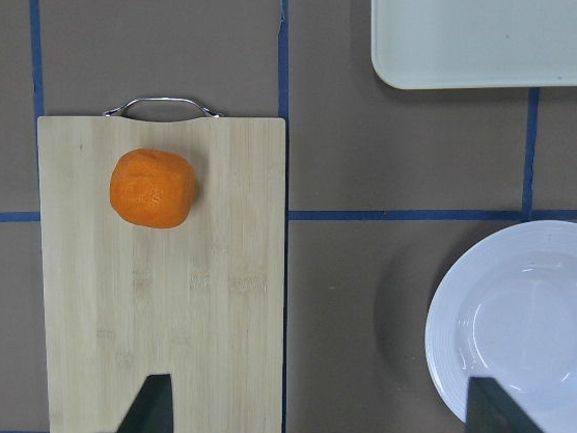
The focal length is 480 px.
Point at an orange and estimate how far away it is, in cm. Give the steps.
Pixel: (154, 187)
Edge pixels: (110, 181), (195, 195)
Size in pixels = √((195 - 110)² + (195 - 181)²) = 86 px
Physical size ≈ 7.6 cm
Distance from the camera = focal length × physical size / size in pixels = 480 × 7.6 / 86 = 42.4 cm
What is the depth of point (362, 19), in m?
0.462
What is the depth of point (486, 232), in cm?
48.4
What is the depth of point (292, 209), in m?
0.487
